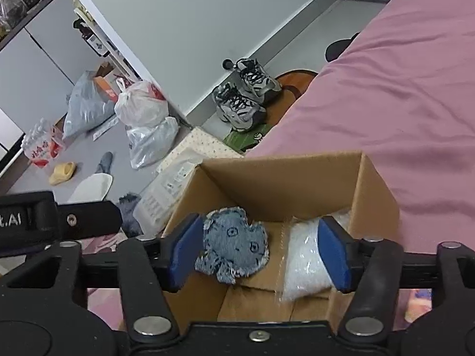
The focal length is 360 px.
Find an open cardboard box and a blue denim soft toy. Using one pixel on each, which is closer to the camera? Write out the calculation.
Open cardboard box: at (382, 199), depth ~ 23.1 cm
Blue denim soft toy: at (234, 246), depth ~ 29.7 cm
Depths: 23.1 < 29.7
Closer: open cardboard box
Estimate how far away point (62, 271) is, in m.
0.07
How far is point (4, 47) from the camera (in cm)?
180.0
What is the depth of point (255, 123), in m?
1.20
